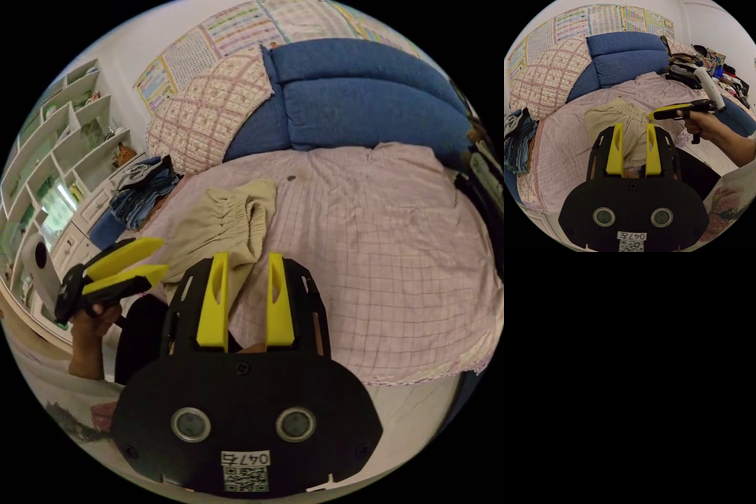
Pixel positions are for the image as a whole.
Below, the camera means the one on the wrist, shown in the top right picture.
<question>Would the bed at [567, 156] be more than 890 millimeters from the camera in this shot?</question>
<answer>No.</answer>
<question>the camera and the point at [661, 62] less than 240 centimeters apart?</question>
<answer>Yes.</answer>
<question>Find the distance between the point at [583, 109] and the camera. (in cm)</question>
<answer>76.8 centimeters.</answer>
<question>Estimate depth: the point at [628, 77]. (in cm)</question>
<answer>114.7 centimeters.</answer>
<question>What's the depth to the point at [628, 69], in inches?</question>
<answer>42.7 inches.</answer>
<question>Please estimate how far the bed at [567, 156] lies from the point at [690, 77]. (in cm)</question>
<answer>155.7 centimeters.</answer>
